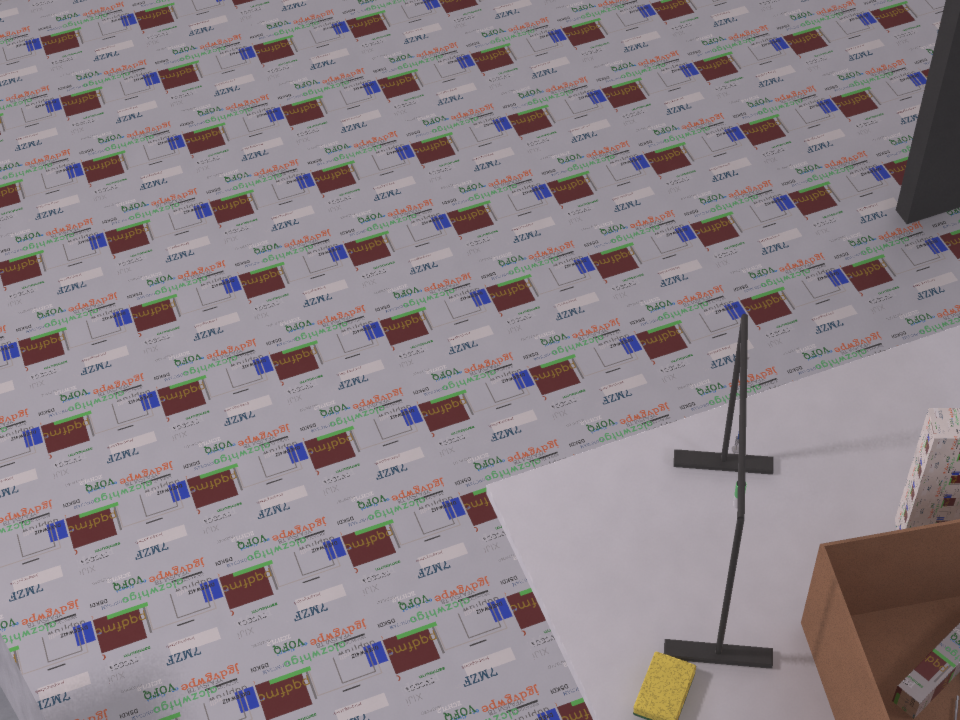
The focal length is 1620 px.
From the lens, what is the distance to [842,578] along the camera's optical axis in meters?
2.35

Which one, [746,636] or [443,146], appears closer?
[746,636]

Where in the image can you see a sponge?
(664,688)

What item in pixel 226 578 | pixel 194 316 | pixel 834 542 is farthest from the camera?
pixel 194 316

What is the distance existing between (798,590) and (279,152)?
2.35 metres

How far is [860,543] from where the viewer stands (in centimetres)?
228.4

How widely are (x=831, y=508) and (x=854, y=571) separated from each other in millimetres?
240

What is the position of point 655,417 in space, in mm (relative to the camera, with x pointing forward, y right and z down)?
(3786, 410, 134)

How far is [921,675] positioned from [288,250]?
7.448 feet

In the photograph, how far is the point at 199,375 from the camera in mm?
3908

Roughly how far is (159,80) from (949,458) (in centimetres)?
290.7

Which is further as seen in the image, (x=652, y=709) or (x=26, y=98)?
(x=26, y=98)

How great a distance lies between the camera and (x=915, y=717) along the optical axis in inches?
92.08

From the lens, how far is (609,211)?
4.21 meters

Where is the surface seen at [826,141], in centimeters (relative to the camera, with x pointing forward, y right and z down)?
(434.7, 92.9, -58.6)

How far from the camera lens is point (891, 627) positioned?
2432 millimetres

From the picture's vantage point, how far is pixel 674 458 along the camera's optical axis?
8.626ft

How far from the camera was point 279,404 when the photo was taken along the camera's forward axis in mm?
3845
